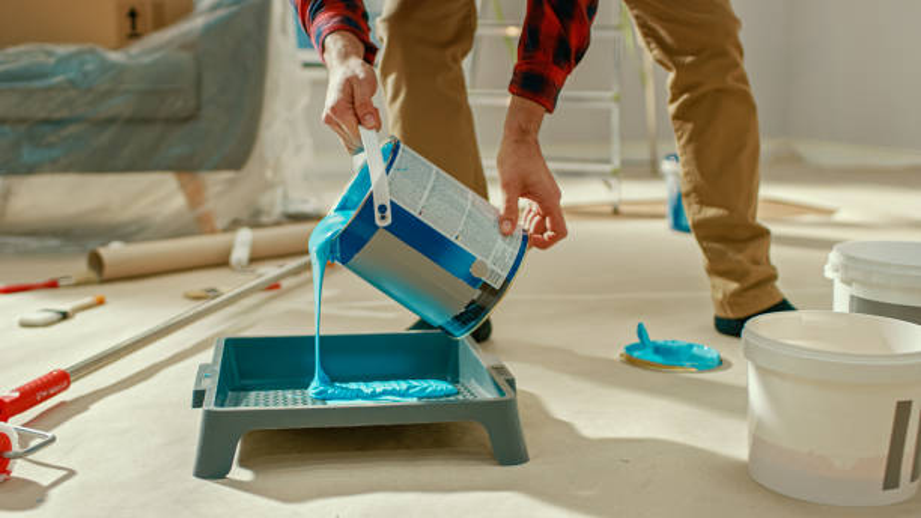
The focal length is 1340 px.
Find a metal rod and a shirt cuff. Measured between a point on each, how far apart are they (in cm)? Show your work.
Metal rod: at (181, 321), depth ≈ 187.1 cm
Shirt cuff: at (336, 26), depth ≈ 153.5 cm
Gap across the image ≈ 43.0 cm
Depth gap = 187.1 - 153.5 = 33.6 cm
Total distance = sqrt(gap across the image^2 + depth gap^2) = sqrt(43.0^2 + 33.6^2) = 54.6 cm
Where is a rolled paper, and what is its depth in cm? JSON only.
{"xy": [193, 250], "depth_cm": 243.2}
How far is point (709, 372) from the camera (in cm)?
175.9
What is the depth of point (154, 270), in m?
2.383
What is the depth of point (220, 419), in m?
1.399
